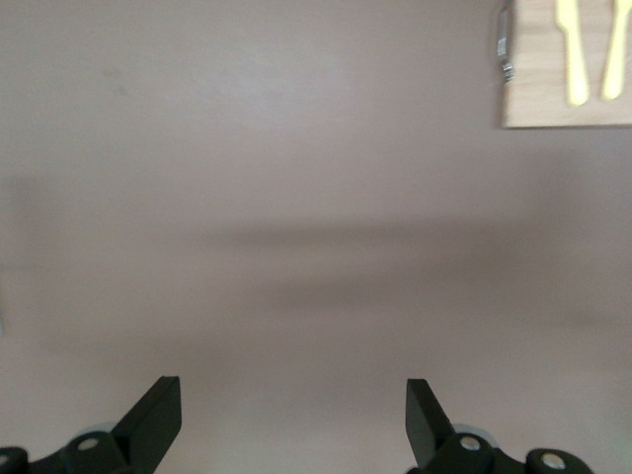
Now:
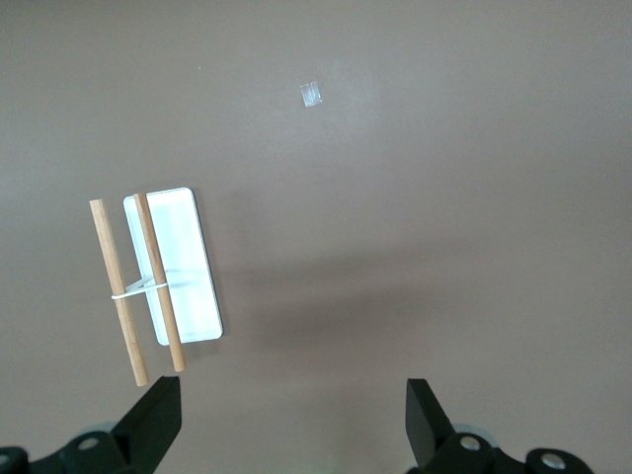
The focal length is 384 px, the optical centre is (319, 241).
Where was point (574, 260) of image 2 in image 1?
[374, 298]
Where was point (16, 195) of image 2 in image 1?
out of view
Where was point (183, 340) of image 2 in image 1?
out of view
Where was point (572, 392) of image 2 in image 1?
[361, 422]
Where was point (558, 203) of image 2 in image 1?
[365, 241]
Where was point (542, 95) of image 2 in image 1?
[359, 129]
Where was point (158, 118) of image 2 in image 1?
out of view
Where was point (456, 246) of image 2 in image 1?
[259, 269]
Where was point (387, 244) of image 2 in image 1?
[186, 257]
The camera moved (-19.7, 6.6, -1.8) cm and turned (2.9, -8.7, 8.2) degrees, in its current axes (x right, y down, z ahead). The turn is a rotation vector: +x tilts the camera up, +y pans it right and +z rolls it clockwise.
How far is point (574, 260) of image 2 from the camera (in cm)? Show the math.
In image 1: (374, 298)
Lens distortion: small
Without the rotation = (374, 298) rotated by (-2.9, 8.7, -8.2) degrees = (445, 307)
Shift in x = 445 - 574 = -129 px
Pixels from centre = 445 - 319 = 126 px
Depth = (focal length * move right - pixels from centre * move ahead) / shift = (384 * (-19.7) - 126 * (-1.8)) / (-129) = (-7564.8 - (-226.8)) / (-129) = -7338 / (-129) = 56.9 cm
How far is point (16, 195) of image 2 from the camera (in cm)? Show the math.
In image 1: out of view, so can't triangulate
Depth by eye ≈ 58.4 cm
